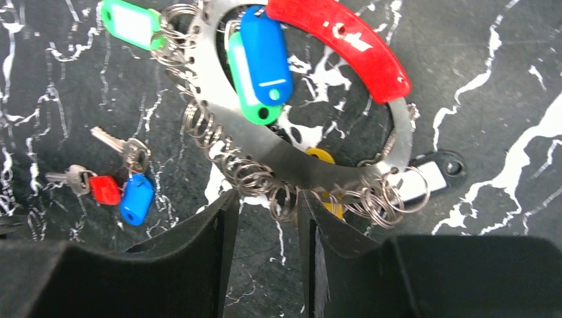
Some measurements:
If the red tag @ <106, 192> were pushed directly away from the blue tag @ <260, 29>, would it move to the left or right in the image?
Left

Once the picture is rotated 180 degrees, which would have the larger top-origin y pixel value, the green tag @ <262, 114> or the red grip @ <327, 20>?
The red grip

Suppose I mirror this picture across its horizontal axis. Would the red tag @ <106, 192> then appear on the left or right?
Left

